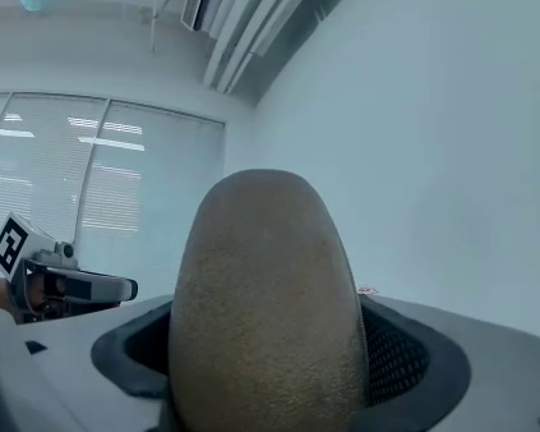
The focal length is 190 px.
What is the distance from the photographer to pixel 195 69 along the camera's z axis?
1.632 m

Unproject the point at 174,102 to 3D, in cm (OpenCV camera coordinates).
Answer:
(-88.6, -102.3, 150.1)

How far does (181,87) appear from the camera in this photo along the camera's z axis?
60.97 inches

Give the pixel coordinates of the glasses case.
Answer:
(266, 336)

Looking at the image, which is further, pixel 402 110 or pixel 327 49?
pixel 327 49

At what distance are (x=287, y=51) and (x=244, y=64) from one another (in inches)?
15.82

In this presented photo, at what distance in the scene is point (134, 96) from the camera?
1.327 m

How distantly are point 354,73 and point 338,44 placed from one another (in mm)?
301

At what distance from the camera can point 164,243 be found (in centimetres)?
135.0

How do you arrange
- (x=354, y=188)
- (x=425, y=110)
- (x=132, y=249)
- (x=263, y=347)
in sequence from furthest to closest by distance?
(x=132, y=249)
(x=354, y=188)
(x=425, y=110)
(x=263, y=347)

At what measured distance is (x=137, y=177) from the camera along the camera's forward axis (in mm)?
1307

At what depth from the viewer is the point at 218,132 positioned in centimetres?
169.6

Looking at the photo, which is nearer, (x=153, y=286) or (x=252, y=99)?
(x=153, y=286)

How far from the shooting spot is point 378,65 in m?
0.627

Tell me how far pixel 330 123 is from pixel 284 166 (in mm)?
446

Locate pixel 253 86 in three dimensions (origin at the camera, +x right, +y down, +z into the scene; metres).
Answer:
(-0.198, -1.485, 1.941)

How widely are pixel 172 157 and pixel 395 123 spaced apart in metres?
1.544

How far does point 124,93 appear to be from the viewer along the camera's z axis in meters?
1.282
